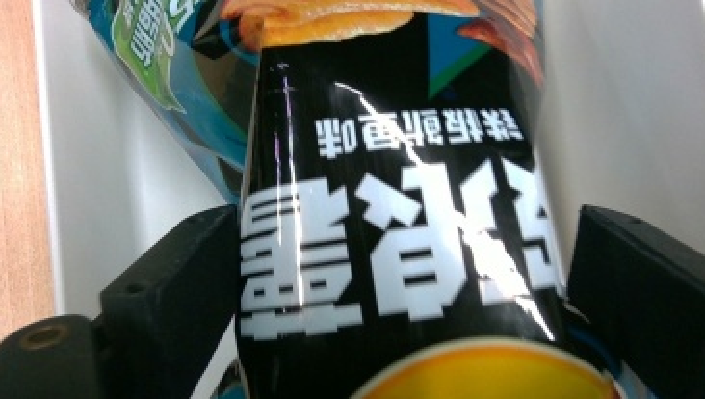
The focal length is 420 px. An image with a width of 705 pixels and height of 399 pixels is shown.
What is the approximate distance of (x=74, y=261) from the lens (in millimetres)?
142

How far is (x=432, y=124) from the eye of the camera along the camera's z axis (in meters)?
0.067

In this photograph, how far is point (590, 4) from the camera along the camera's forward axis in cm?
15.2

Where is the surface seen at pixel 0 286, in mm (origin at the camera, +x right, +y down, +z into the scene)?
(-128, 32, 157)

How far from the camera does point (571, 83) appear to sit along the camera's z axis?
166mm

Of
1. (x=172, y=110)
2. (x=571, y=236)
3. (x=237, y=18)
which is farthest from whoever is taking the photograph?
(x=571, y=236)

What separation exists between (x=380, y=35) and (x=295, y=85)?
1.7 cm

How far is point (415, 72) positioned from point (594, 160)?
4.84 inches

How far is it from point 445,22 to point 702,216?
107 mm

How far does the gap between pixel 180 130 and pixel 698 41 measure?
147 mm

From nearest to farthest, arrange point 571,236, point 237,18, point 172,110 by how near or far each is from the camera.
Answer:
point 237,18, point 172,110, point 571,236

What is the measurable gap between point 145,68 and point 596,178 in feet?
0.524

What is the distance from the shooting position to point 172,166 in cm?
16.9

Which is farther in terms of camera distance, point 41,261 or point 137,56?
point 41,261

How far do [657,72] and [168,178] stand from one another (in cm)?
17.9

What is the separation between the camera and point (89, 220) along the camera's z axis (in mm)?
149

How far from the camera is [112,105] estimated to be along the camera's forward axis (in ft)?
0.546

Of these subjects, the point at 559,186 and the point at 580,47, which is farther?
the point at 559,186

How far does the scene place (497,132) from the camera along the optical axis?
68 mm

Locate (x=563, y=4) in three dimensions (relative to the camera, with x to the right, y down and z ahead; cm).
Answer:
(8.5, -7.9, 16.5)

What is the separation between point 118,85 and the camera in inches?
6.68

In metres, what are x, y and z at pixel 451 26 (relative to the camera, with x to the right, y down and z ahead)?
(0.019, -0.033, 0.078)
